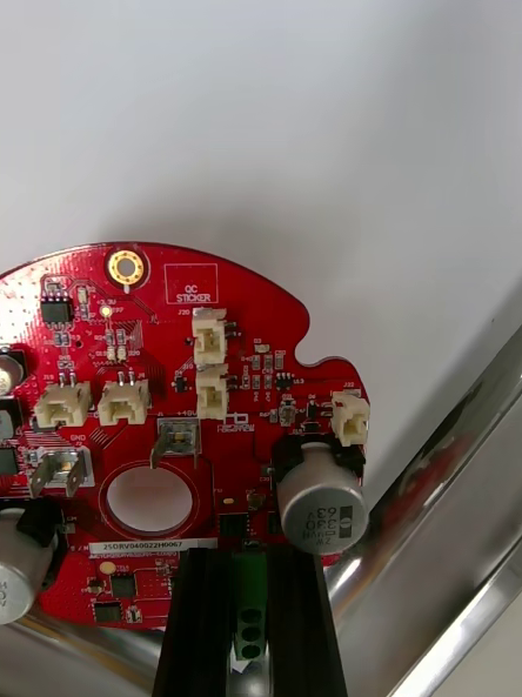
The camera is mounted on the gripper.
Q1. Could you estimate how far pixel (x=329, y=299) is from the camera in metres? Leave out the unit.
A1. 0.12

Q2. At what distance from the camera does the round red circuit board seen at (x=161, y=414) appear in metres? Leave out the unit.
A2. 0.09

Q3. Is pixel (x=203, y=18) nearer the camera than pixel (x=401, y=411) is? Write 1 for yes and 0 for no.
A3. 1

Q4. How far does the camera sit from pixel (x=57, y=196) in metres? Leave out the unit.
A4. 0.11

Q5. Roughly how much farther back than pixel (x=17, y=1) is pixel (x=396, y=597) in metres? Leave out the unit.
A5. 0.03

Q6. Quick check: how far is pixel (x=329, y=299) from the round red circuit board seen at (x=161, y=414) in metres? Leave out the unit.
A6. 0.06

